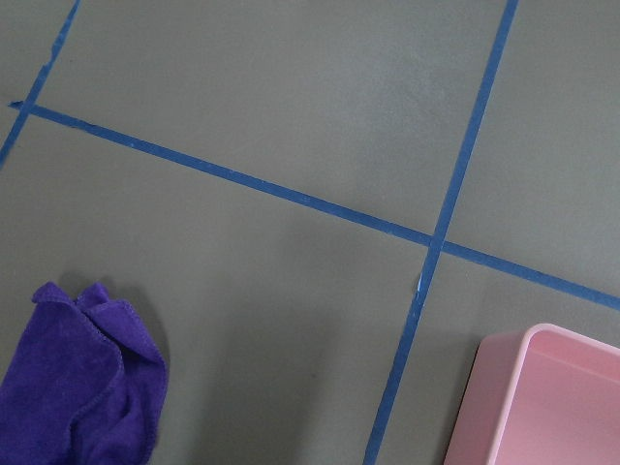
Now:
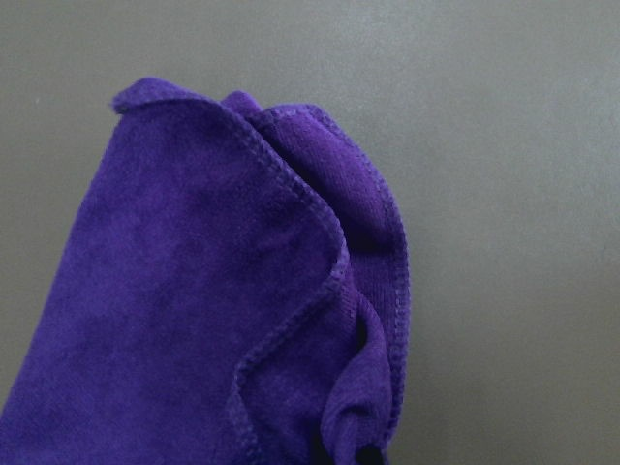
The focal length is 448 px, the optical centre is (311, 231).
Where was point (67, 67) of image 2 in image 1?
[29, 256]
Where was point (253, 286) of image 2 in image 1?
[87, 380]
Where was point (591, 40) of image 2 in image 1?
[300, 256]
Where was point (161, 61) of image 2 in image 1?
[72, 256]
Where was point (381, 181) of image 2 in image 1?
[147, 339]
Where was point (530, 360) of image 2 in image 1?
[220, 429]
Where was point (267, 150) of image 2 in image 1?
[91, 326]
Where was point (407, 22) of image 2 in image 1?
[198, 240]
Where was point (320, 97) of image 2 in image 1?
[145, 281]
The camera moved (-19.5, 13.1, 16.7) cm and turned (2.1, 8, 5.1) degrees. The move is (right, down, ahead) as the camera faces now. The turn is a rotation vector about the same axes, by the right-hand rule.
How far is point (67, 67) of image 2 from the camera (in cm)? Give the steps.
In image 1: (29, 256)
Lens distortion: small
With the camera's turn undone = (29, 256) rotated by (-2.1, -8, -5.1) degrees = (-64, 307)
Shift in y = 307 - 67 = 240 px
Pixels from centre = 307 - 231 = 76 px
Depth = (focal length · move down - pixels from centre · move ahead) / shift = (448 · 13.1 - 76 · 16.7) / 240 = (5868.8 - 1269.2) / 240 = 4599.6 / 240 = 19.2 cm
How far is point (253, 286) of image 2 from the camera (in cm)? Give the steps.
In image 1: (87, 380)
Lens distortion: small
With the camera's turn undone = (87, 380) rotated by (-2.1, -8, -5.1) degrees = (15, 436)
Shift in x = 15 - 253 = -238 px
Pixels from centre = 15 - 311 = -296 px
Depth = (focal length · move right - pixels from centre · move ahead) / shift = (448 · (-19.5) - (-296) · 16.7) / (-238) = (-8736 - (-4943.2)) / (-238) = -3792.8 / (-238) = 15.9 cm
